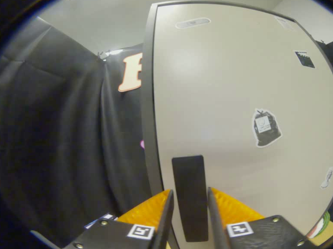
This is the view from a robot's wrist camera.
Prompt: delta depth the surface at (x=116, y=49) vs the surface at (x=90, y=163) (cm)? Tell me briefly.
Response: The surface at (x=116, y=49) sits 25.0 cm further back.

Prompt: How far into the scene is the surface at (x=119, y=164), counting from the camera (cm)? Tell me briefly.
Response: Maybe 81.4 cm.

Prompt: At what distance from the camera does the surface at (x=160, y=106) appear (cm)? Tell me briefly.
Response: 16.4 cm from the camera.

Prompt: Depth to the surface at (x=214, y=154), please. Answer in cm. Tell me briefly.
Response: It's 14.4 cm away.

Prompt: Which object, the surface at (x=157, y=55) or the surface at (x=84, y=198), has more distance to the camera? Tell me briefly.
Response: The surface at (x=84, y=198), it's more distant.

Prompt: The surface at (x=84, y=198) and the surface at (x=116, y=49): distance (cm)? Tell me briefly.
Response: Around 123.5 cm, point to point.

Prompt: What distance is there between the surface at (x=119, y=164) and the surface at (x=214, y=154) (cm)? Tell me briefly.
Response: It's about 79.1 cm.

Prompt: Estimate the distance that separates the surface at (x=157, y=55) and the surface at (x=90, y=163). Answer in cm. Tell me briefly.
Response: Estimated: 80.5 cm.

